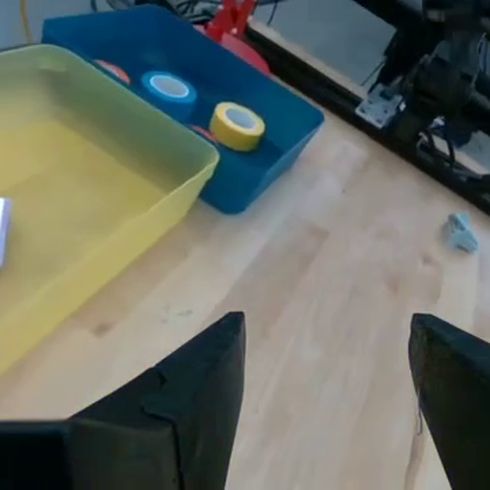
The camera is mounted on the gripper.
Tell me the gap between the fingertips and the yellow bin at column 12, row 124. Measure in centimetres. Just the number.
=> 39.0
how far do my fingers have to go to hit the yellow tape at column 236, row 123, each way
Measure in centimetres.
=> 6.6 to the left; 1.9 up; 42.1 forward
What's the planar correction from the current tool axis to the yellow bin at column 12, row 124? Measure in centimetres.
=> 24.9 to the left; 2.8 up
